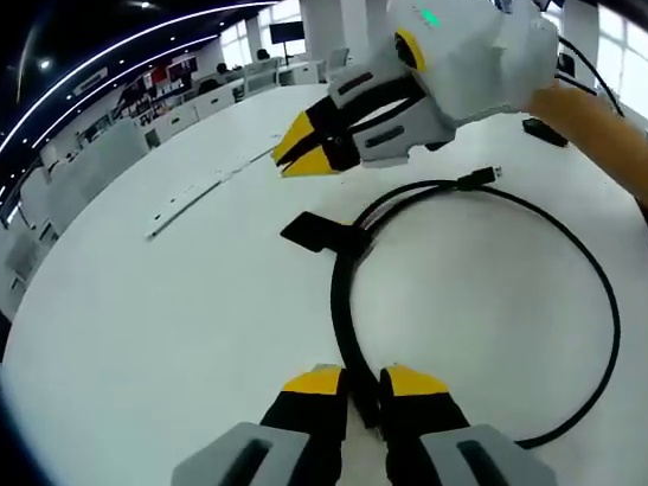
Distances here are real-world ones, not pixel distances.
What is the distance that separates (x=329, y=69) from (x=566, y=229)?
11.769 ft

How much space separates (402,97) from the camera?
0.508 ft

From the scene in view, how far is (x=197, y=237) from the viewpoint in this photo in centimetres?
24.7

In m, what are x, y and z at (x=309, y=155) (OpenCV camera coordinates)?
(-0.012, -0.066, 0.182)

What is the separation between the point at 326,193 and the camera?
10.02 inches

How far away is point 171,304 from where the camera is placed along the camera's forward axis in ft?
0.61

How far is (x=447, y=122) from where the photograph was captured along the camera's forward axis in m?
0.13

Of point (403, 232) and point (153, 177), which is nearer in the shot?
point (403, 232)

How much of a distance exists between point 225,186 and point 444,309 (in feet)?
0.98

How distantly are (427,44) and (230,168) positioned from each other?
1.096ft

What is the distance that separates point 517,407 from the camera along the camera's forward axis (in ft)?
0.27

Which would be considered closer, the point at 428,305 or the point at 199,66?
the point at 428,305

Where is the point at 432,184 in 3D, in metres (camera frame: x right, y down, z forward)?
(0.109, -0.060, 0.231)

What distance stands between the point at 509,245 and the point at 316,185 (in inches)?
7.96

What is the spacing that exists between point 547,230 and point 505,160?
0.14 meters

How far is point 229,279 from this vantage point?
196 millimetres

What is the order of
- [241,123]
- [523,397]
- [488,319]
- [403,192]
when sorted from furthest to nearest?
[241,123] → [403,192] → [488,319] → [523,397]

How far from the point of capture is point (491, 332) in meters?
0.12

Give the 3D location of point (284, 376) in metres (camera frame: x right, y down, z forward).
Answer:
(-0.025, 0.078, 0.132)

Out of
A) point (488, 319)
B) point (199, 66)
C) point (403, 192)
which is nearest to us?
point (488, 319)

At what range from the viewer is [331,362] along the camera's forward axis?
133mm

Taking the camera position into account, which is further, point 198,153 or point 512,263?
point 198,153

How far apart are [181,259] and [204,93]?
370.7cm
